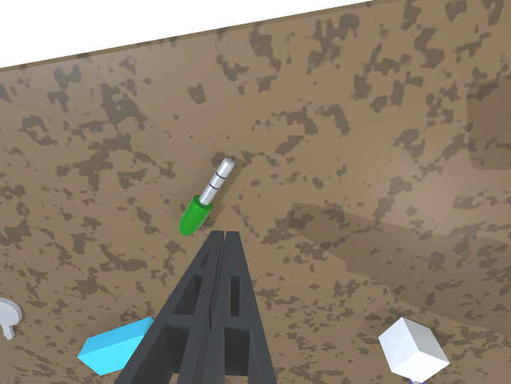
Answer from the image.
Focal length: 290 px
Q: Where does the cube located at (x=412, y=350) sit laterally compared with the fingertips (m)? Tell me briefly.
A: 0.117m to the right.
Q: Quick one: in the hand's frame, is the cube located at (x=412, y=350) up or down from the tool line, and how far (m)? Tell me briefly.
A: 0.105m down.
Q: how far left right up down to get on the block located at (x=113, y=347)
In m, please. Answer in a sentence.
A: Move 0.090m to the left and 0.120m down.
Q: Is the key located at (x=9, y=316) positioned less than 0.5m from the arm's fingertips?
A: yes
Q: If the end effector should aim straight at the spot at pixel (x=405, y=99), what in-plane move is needed (m)? Answer in a sentence.
A: Go 0.084m to the right and 0.050m up.
